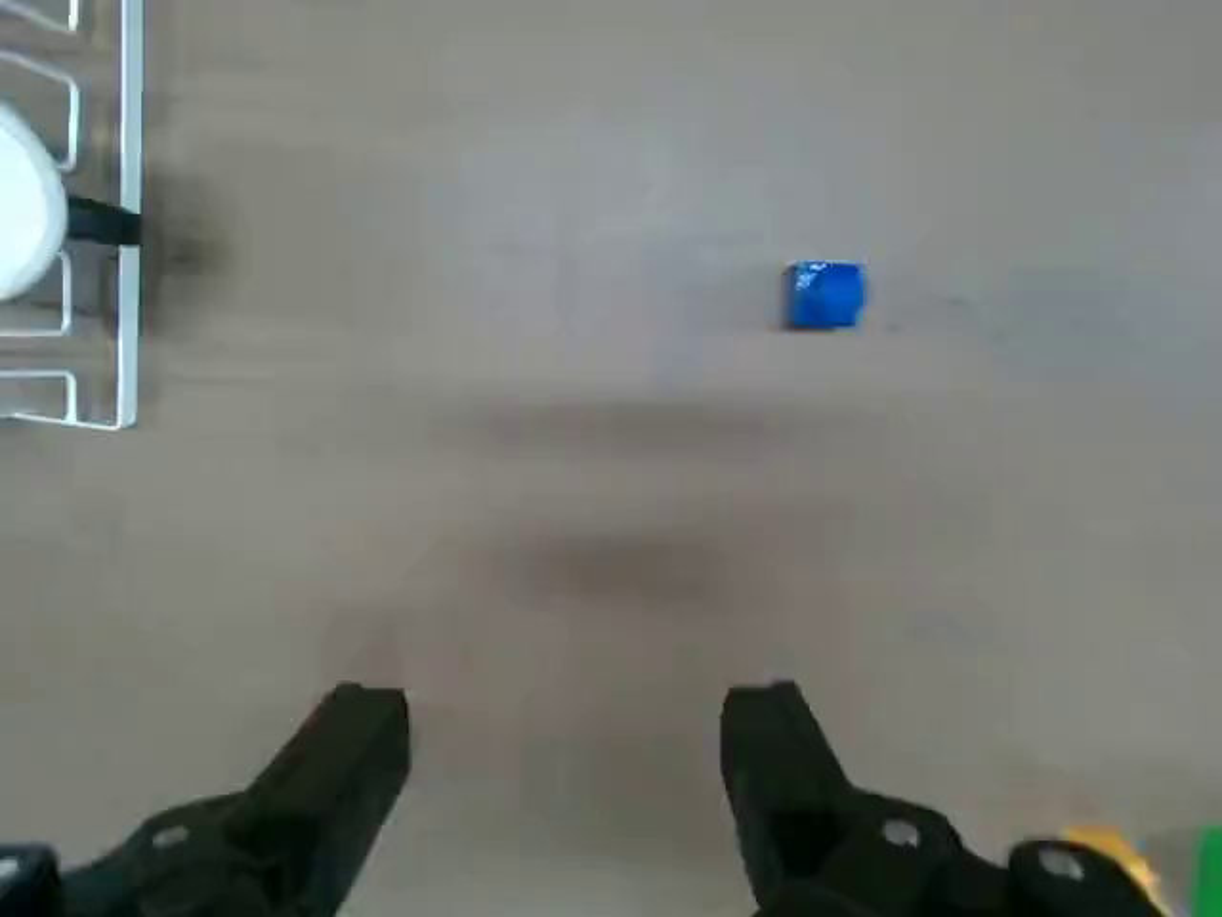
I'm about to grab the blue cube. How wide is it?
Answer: 4.0 cm
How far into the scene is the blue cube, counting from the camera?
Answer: 36.0 cm
